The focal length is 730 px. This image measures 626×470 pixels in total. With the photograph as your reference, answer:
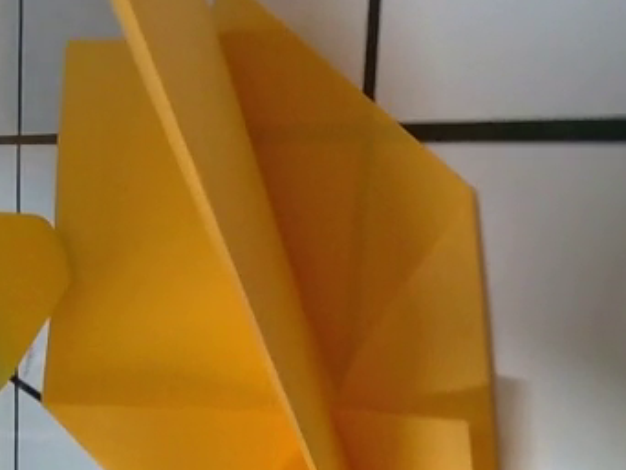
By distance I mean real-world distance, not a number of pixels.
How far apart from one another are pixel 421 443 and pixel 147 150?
87 millimetres

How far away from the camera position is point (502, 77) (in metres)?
0.12

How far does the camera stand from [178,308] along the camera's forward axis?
6.13 inches

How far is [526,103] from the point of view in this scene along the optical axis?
0.12 meters

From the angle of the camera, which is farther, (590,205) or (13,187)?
(13,187)

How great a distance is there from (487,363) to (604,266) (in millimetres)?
27

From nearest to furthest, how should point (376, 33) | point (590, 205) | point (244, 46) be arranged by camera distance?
point (590, 205) → point (376, 33) → point (244, 46)

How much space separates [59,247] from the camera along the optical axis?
0.16 meters

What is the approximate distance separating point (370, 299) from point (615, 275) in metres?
0.05

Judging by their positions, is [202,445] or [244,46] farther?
[244,46]

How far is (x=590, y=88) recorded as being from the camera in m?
0.11

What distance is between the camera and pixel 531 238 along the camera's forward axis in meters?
0.12

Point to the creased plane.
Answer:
(275, 394)

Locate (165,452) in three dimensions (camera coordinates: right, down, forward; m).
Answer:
(-0.031, 0.046, 0.149)

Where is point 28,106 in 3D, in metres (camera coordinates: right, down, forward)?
(-0.111, -0.050, 0.289)

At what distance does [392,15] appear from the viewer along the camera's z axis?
0.462 feet

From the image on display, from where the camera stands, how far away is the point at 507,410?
4.69 inches
